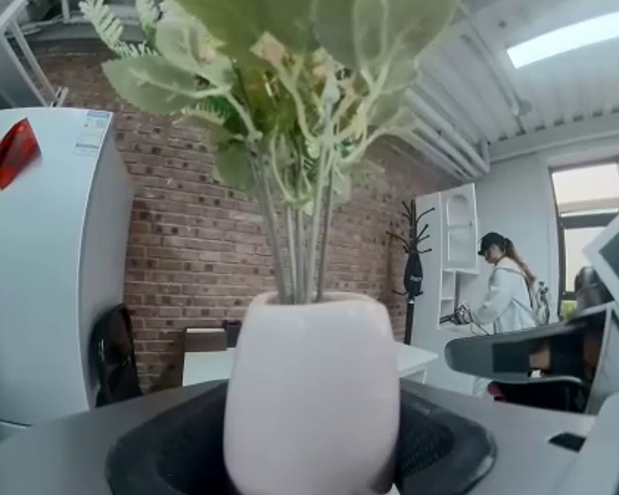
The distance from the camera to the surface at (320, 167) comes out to 80 mm.
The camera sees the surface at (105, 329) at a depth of 469 mm.
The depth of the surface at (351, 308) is 64 mm.
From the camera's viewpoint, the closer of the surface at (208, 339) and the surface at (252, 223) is the surface at (208, 339).
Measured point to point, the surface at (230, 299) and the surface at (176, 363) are 445 mm apart.
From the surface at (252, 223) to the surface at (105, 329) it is 894 mm.
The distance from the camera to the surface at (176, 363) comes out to 935 mm.
